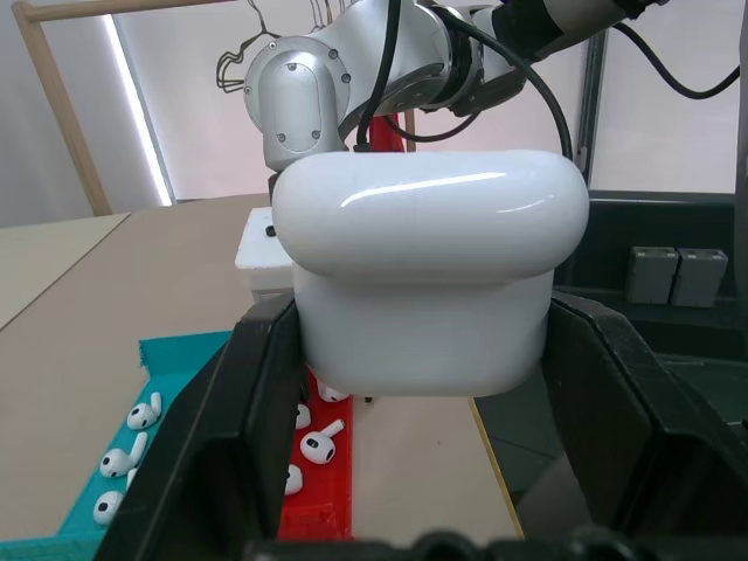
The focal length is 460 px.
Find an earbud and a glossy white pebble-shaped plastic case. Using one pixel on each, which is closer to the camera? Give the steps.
Earbud: at (318, 447), depth: about 23.7 cm
Glossy white pebble-shaped plastic case: at (427, 254), depth: about 7.3 cm
Compare the depths: 7.3 < 23.7
Closer: glossy white pebble-shaped plastic case
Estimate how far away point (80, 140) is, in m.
1.042
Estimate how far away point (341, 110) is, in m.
0.268
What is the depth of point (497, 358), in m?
0.087
